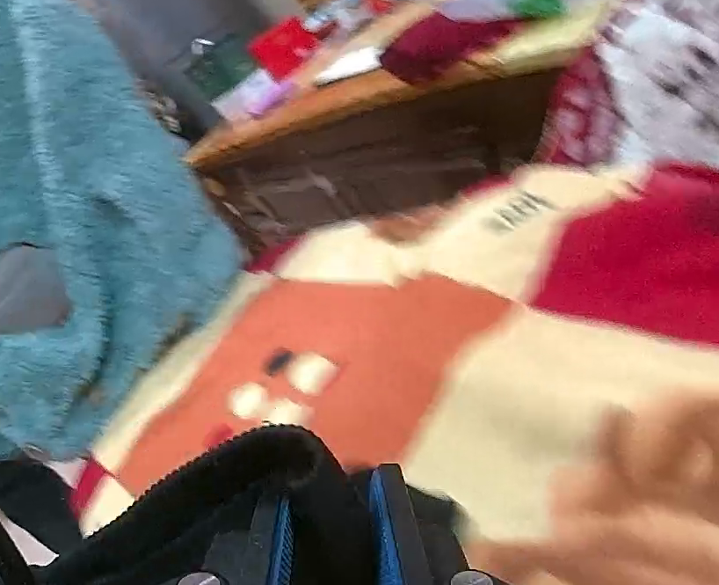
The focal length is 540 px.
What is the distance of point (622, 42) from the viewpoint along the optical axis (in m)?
0.39

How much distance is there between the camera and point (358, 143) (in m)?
1.04

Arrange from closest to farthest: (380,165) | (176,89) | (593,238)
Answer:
(593,238)
(380,165)
(176,89)

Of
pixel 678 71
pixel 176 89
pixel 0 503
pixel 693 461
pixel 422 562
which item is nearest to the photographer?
pixel 422 562

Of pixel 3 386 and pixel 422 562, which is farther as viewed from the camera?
pixel 3 386

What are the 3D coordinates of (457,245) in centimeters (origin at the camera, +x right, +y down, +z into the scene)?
(6.8, -3.3, 37.1)

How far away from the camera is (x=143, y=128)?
52.2 cm

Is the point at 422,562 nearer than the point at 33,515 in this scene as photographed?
Yes

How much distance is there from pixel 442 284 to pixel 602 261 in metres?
0.10

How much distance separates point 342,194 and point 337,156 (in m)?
0.12

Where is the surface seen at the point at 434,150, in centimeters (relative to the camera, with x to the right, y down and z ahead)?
(13.2, -24.8, 92.3)

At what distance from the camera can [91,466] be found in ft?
1.56

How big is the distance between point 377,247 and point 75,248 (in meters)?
0.31

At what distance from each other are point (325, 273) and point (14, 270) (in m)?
0.37

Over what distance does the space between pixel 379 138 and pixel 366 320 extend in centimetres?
67.7

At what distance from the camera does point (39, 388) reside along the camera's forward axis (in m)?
0.48

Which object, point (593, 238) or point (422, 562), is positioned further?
point (593, 238)

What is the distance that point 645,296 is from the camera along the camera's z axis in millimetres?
267

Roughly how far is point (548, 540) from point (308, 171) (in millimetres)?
1123

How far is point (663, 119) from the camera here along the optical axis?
1.144ft

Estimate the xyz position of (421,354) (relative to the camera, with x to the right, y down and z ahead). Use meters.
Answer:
(0.036, 0.035, 0.313)

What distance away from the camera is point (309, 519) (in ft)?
0.32

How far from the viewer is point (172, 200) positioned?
527 mm
